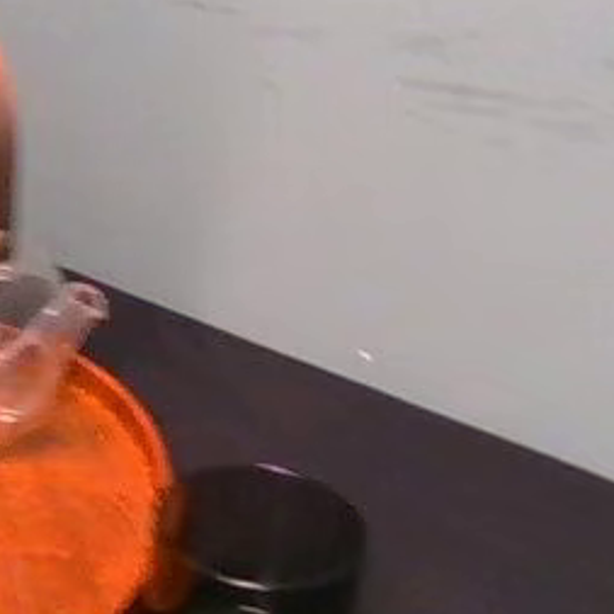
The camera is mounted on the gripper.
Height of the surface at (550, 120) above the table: 6.0 inches
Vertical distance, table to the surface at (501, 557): 0.0 inches
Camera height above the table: 8.6 inches
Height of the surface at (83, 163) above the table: 2.7 inches
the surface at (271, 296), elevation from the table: 1.0 inches
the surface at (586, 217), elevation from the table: 4.5 inches
